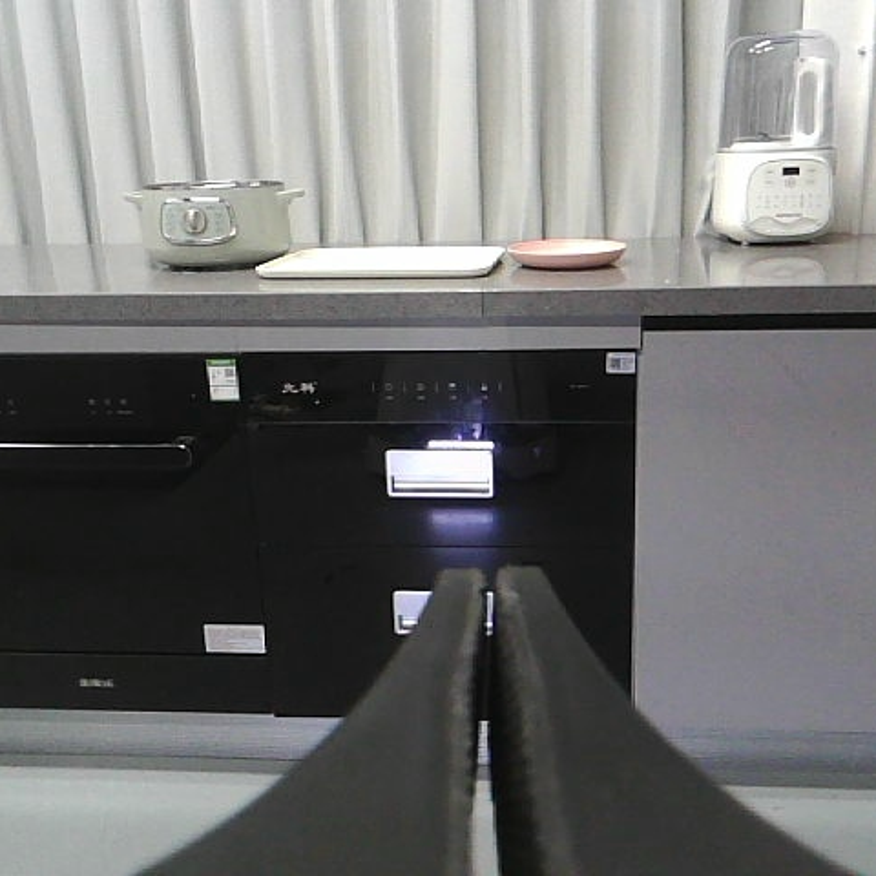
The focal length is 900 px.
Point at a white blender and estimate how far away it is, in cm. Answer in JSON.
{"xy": [778, 146], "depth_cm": 162.3}
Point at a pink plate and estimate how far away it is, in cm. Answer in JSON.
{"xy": [566, 252], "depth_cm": 152.6}
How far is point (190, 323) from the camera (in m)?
1.331
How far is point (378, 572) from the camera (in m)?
1.441
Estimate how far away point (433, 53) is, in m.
1.807
